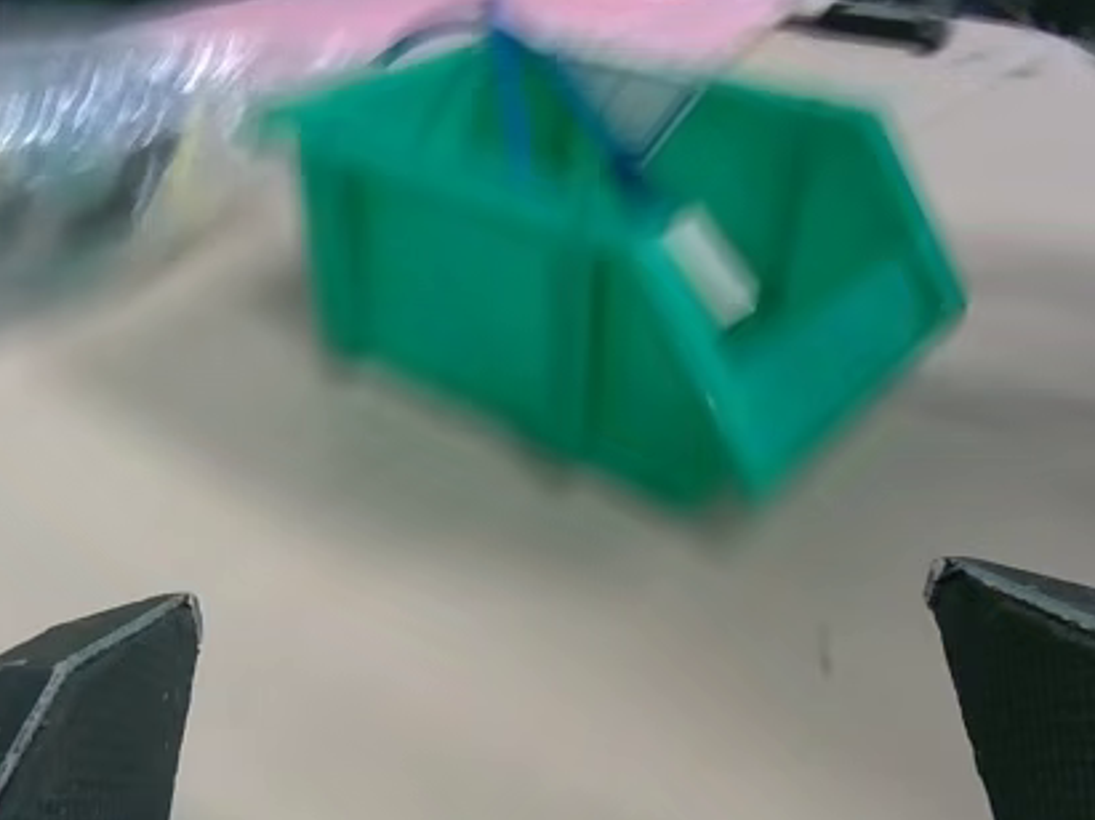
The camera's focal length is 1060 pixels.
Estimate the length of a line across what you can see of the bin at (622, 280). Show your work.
True size ≈ 18.5 cm
Edges: (307, 229), (938, 332)
Size in the image = √((938 - 307)² + (332 - 229)²) = 639 px
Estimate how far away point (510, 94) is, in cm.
34.5
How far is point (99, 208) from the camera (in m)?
0.340
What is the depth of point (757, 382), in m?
0.249
